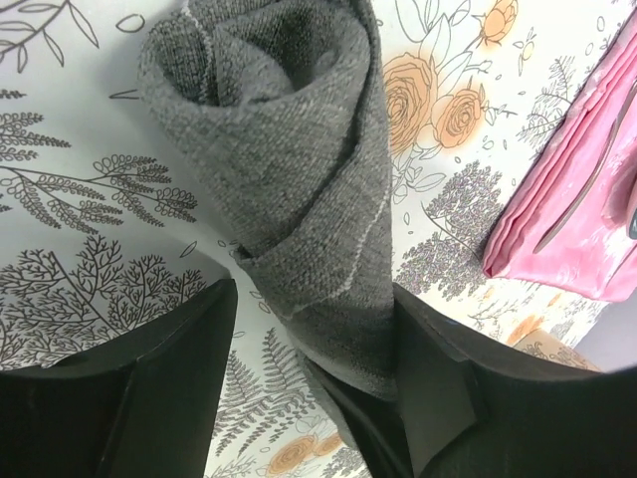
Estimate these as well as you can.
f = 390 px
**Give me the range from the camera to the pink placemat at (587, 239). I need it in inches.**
Looking through the camera, the pink placemat at (587, 239) is about 14.5 inches away.

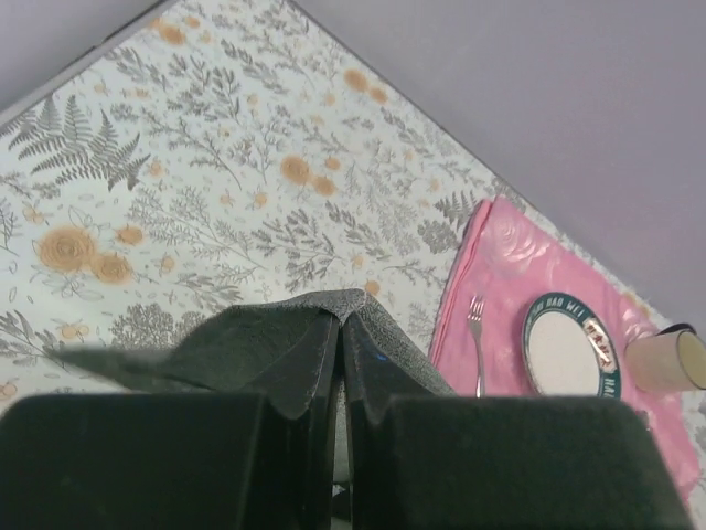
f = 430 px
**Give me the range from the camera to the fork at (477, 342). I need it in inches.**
Looking through the camera, the fork at (477, 342) is about 22.4 inches away.

